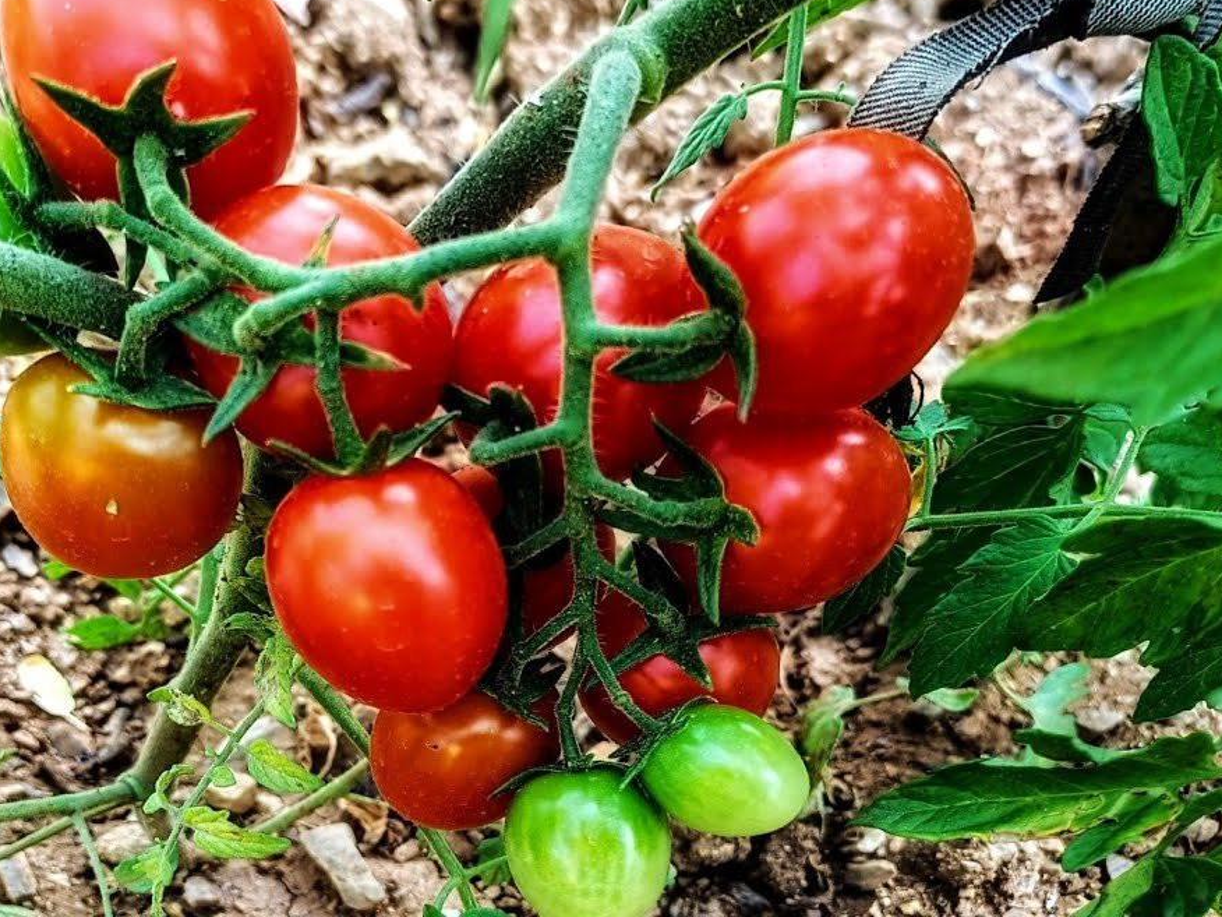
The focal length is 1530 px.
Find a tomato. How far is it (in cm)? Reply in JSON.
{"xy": [843, 265], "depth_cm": 20.9}
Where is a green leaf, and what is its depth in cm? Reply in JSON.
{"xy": [1201, 592], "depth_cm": 22.5}
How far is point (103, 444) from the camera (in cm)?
22.0
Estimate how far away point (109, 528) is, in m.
0.227
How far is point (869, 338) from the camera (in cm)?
21.1
